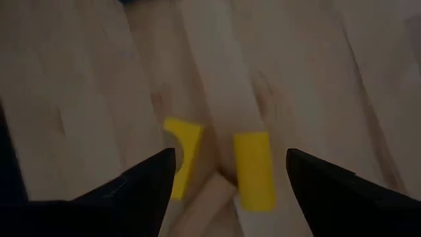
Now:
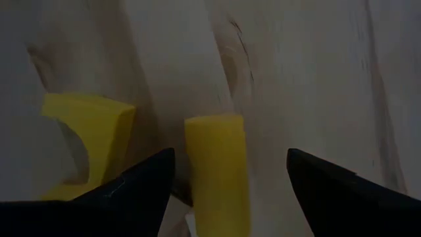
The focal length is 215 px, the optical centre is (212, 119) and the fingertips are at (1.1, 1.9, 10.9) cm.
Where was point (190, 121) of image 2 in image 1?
[236, 135]
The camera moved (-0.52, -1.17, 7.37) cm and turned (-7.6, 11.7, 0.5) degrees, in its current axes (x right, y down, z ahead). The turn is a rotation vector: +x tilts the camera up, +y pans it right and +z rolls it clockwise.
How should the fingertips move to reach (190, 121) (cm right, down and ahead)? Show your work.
Same point in image 1: (236, 135)
Lens distortion: small
Corrected for the turn = (236, 135) rotated by (7.6, -11.7, -0.5) degrees = (192, 106)
Shift in y = 106 - 121 = -15 px
Pixels from centre = 106 - 119 = -13 px
Depth = (focal length * move down - pixels from centre * move ahead) / shift = (215 * (-1.17) - (-13) * 7.37) / (-15) = (-251.55 - (-95.81)) / (-15) = -155.74 / (-15) = 10.4 cm
Right of the camera = (x - centre x) * depth / focal length = (190 - 212) * 10.4 / 215 = -1.1 cm
Down from the camera = (y - centre y) * depth / focal length = (121 - 119) * 10.4 / 215 = 0.1 cm
Offset = (right, down, depth) - fingertips = (-1.1, 0.1, 10.4) - (1.1, 1.9, 10.9) = (-2.2, -1.8, -0.5) cm
Between the fingers? no
